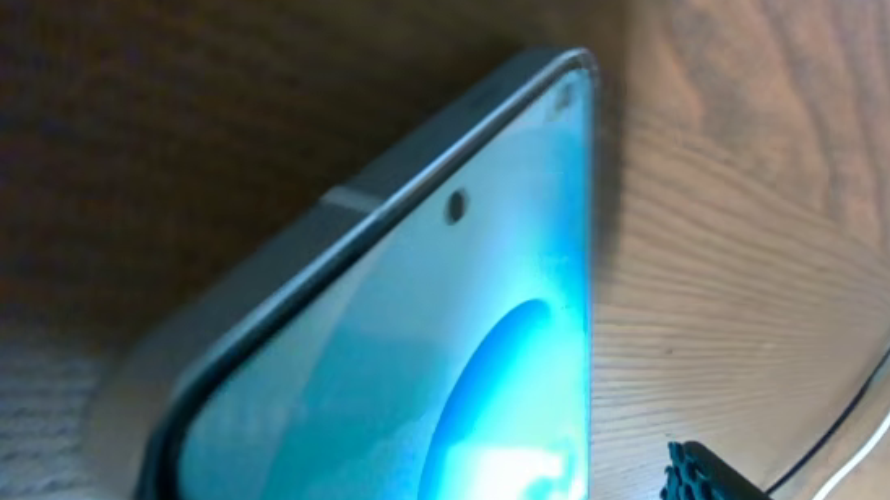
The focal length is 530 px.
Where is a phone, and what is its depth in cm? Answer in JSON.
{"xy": [341, 419], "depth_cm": 5.7}
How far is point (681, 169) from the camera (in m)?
0.11
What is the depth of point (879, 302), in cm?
29.8
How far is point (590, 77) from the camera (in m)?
0.08
